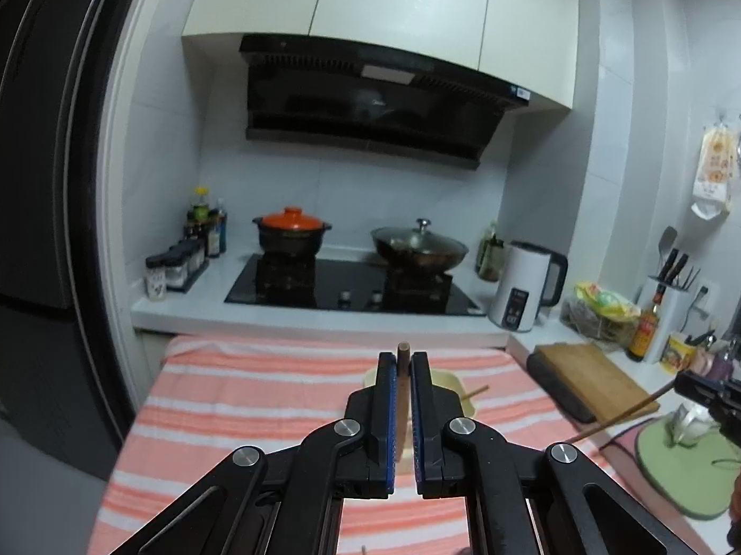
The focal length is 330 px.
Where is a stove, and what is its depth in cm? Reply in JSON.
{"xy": [271, 280], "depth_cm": 91.3}
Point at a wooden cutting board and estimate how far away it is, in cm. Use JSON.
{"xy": [604, 388], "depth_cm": 62.0}
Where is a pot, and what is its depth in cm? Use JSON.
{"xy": [289, 232], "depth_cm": 89.6}
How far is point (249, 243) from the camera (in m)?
1.21
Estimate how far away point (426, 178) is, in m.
1.29
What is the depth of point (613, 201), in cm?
94.7
